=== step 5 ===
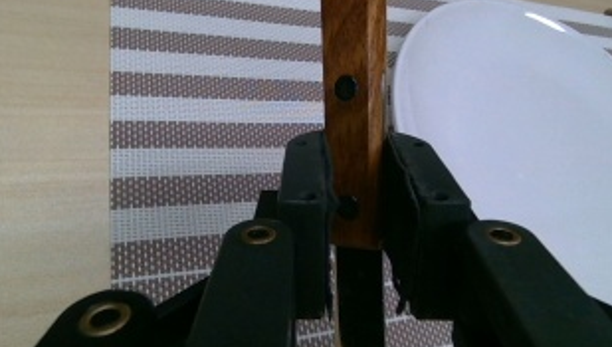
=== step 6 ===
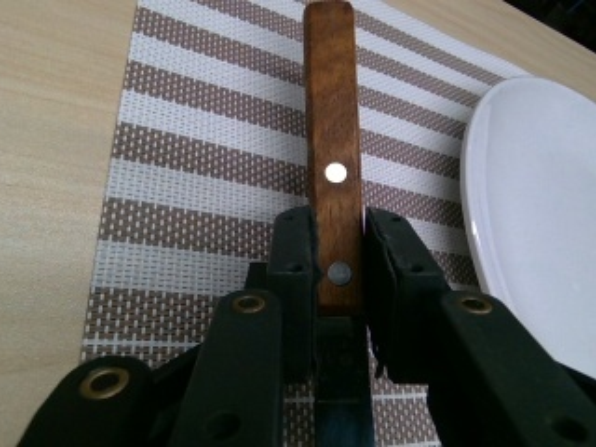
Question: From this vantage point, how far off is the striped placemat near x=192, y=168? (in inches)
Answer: 4.5 inches

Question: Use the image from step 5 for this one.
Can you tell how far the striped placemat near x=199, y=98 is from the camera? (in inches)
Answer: 6.8 inches

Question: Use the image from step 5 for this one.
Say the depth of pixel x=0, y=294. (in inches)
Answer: 4.9 inches

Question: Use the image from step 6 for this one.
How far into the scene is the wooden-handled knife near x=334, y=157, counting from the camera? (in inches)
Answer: 3.9 inches

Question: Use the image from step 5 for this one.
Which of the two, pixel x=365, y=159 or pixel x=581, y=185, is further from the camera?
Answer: Pixel x=581, y=185

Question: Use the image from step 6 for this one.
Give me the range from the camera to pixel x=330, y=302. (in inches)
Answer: 3.6 inches

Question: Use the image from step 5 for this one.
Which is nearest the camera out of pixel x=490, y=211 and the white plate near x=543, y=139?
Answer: Pixel x=490, y=211

